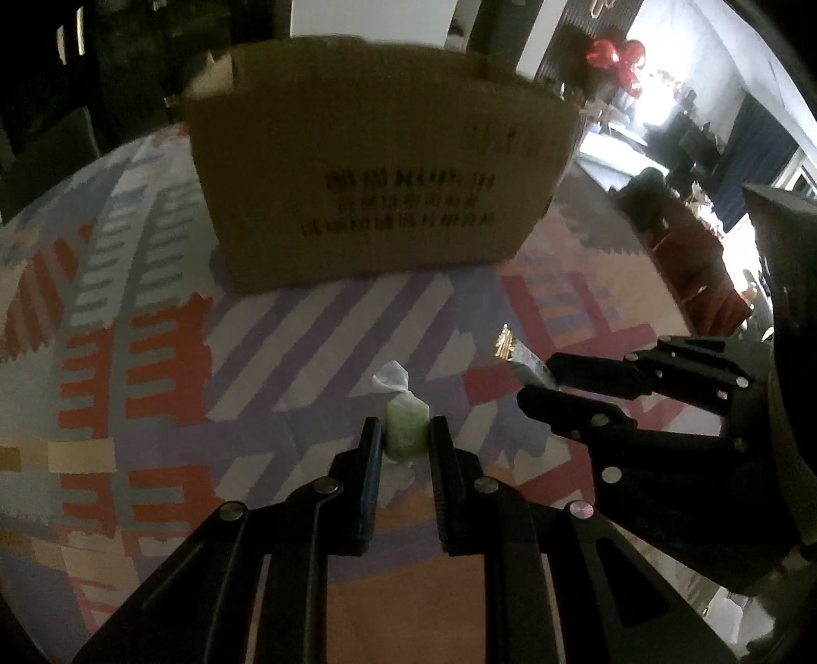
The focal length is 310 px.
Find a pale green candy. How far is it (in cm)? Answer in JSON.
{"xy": [407, 413], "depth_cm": 12.2}
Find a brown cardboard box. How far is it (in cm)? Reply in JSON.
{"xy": [341, 158], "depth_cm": 13.2}
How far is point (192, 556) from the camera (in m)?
0.047
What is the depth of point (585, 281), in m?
0.284
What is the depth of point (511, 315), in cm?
24.4
